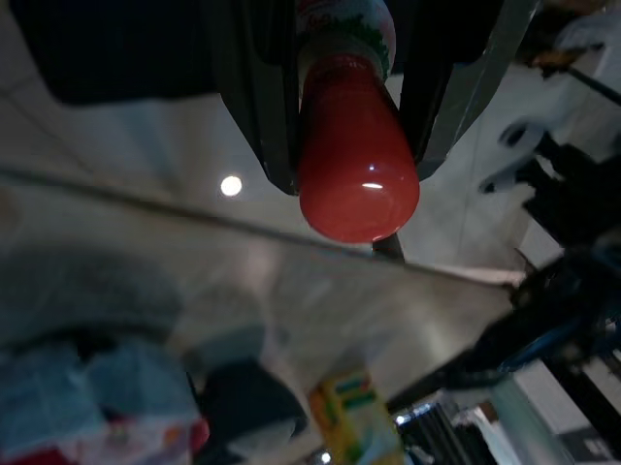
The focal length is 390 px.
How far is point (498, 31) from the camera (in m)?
0.061
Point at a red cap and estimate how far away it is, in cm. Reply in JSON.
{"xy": [356, 171], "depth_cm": 7.2}
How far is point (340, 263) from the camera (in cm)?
27.8
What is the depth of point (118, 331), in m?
0.238
